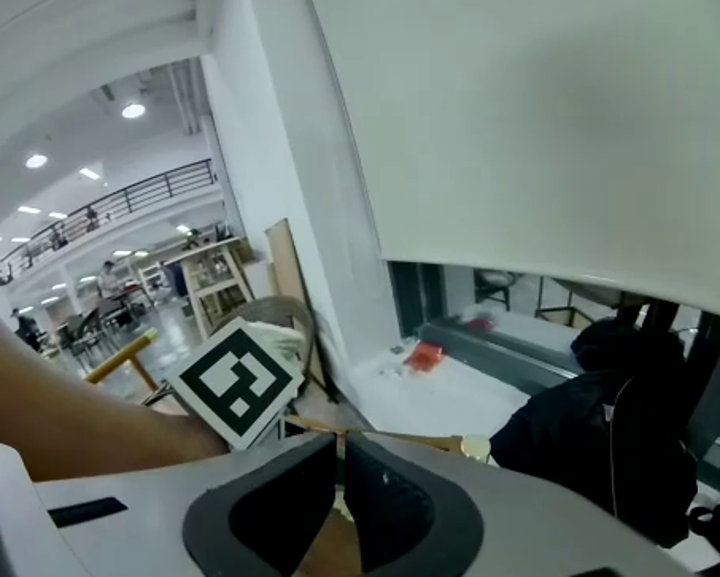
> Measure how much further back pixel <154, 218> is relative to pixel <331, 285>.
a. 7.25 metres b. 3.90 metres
b
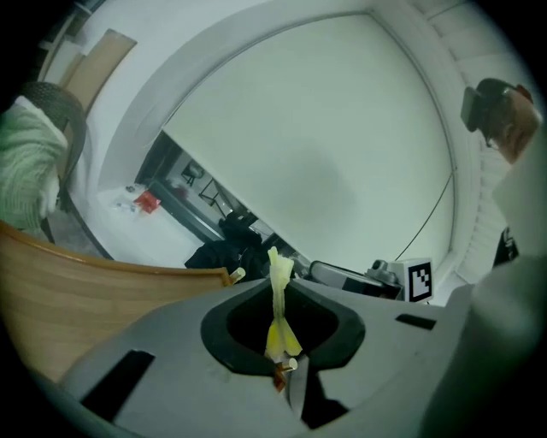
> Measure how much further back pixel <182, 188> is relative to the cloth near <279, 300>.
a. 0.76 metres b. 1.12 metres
a
